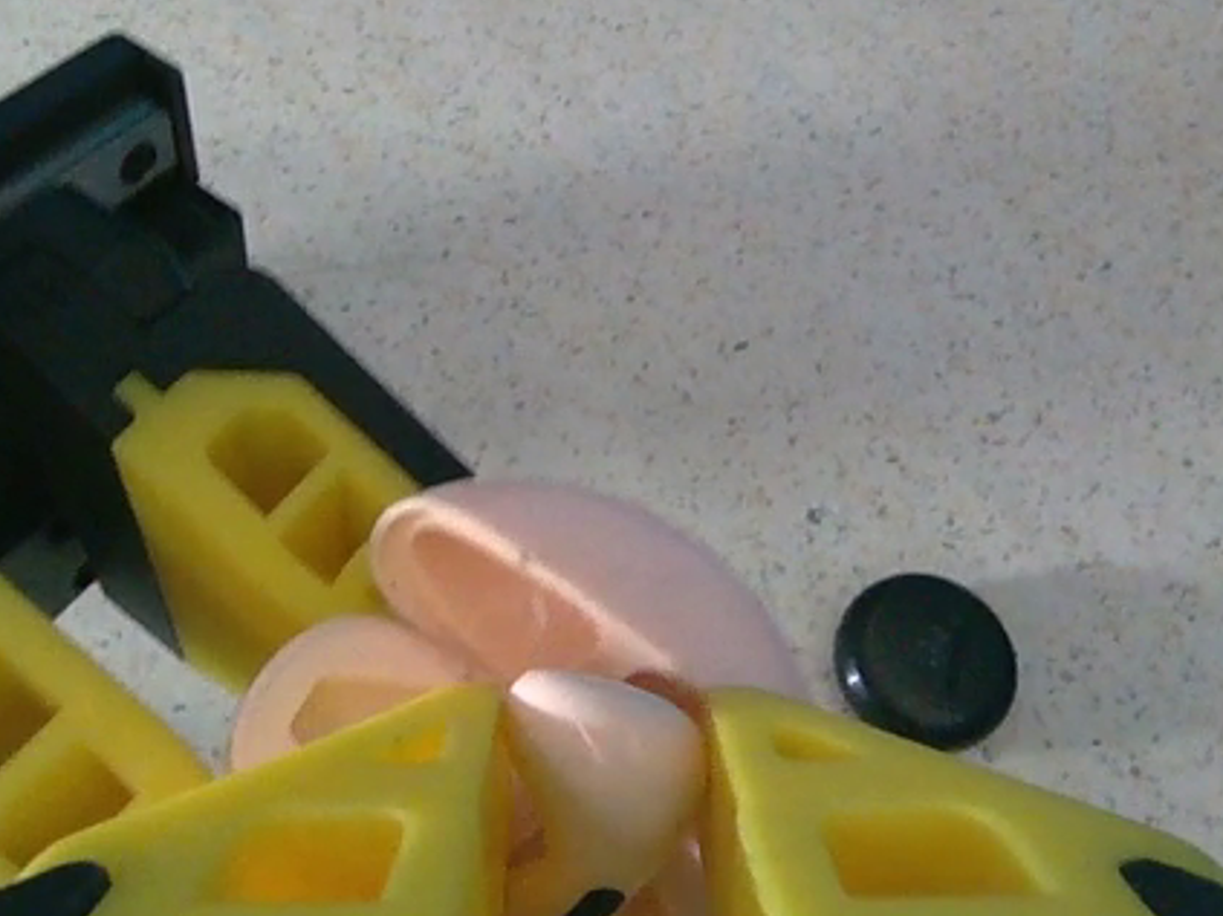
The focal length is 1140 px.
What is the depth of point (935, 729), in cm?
29.6
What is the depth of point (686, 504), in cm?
34.9
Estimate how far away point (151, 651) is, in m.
0.316
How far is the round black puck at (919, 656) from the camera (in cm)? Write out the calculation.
True span: about 4.8 cm
Edges: (840, 630), (1015, 689)
Span in pixels = sqrt((1015 - 840)^2 + (689 - 630)^2) = 185 px
Depth = focal length * true span / span in pixels = 1140 * 4.8 / 185 = 29.6 cm
